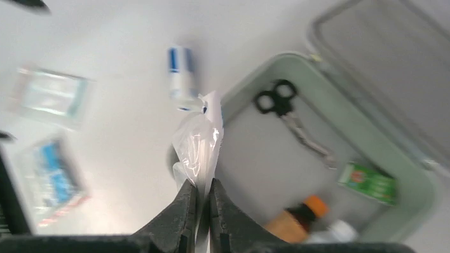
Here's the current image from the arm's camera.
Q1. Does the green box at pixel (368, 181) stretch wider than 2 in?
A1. Nope.

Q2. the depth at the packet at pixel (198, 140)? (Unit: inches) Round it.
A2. The packet at pixel (198, 140) sits about 5 in away.

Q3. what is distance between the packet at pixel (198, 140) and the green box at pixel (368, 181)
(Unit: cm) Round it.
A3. I get 31 cm.

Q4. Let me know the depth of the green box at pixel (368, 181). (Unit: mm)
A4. I'd estimate 351 mm.

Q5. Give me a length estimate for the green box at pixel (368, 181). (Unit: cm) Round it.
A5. Estimated 7 cm.

